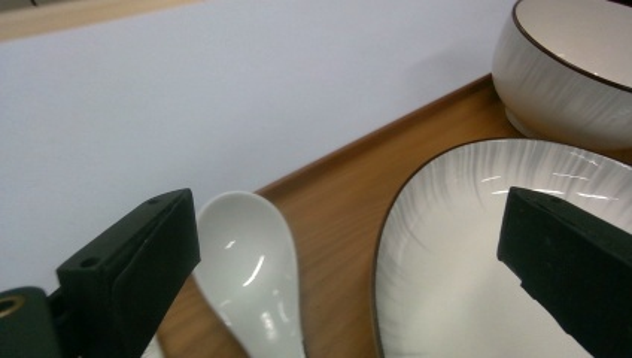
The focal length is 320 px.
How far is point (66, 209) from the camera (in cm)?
15.9
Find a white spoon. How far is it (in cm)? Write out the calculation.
Position in the image: (249, 276)
Opposite edges: (196, 280), (297, 272)
Span in pixels = √((297 - 196)² + (280 - 272)²) = 101 px
Real span ≈ 4.1 cm
Depth = focal length · real span / span in pixels = 320 · 4.1 / 101 = 13.0 cm
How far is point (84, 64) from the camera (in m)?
0.224
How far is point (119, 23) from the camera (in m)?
0.259
